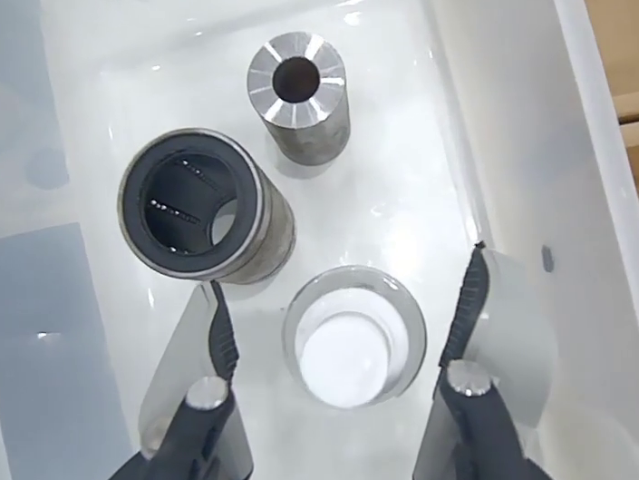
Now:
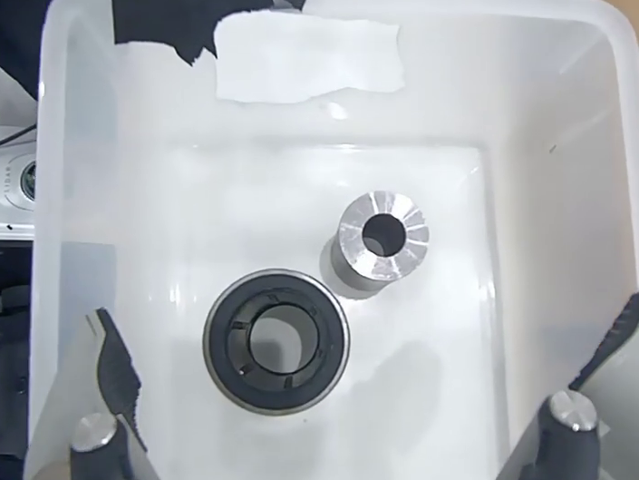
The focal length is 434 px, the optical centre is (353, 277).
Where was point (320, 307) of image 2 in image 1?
[228, 157]
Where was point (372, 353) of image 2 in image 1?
[337, 229]
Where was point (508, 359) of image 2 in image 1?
[489, 204]
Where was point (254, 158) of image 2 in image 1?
[180, 59]
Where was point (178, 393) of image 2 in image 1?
[159, 305]
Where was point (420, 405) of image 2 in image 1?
[401, 271]
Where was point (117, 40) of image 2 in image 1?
out of view
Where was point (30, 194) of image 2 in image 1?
hidden
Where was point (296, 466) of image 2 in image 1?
[287, 355]
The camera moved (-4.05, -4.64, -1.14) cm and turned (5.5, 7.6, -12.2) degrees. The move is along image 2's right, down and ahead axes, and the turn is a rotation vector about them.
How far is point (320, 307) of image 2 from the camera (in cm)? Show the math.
Same point in image 1: (228, 157)
Lens distortion: small
Without the rotation = (228, 157) rotated by (-5.5, -7.6, 12.2) degrees = (192, 166)
Shift in y = 166 - 307 = -141 px
Pixels from centre = 166 - 277 = -111 px
Depth = (focal length × move down - pixels from centre × move ahead) / shift = (434 × (-4.64) - (-111) × (-1.14)) / (-141) = (-2013.76 - 126.54) / (-141) = -2140.3 / (-141) = 15.2 cm
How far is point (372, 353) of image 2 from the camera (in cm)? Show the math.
Same point in image 1: (337, 229)
Lens distortion: small
Without the rotation = (337, 229) rotated by (-5.5, -7.6, 12.2) degrees = (286, 262)
Shift in y = 262 - 353 = -91 px
Pixels from centre = 262 - 277 = -15 px
Depth = (focal length × move down - pixels from centre × move ahead) / shift = (434 × (-4.64) - (-15) × (-1.14)) / (-91) = (-2013.76 - 17.1) / (-91) = -2030.86 / (-91) = 22.3 cm
